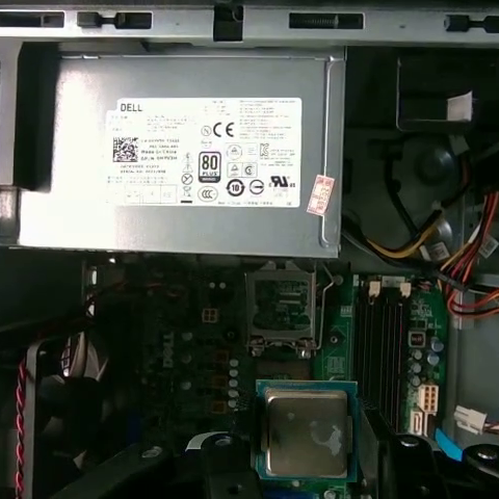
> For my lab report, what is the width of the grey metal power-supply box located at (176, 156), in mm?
Approximately 80 millimeters
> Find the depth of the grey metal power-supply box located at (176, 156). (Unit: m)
Approximately 0.161 meters
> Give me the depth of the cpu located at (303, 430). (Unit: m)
Approximately 0.149 meters
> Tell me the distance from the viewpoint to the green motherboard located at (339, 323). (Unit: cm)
Approximately 29.6 centimeters
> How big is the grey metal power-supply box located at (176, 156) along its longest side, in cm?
Approximately 11.4 centimeters
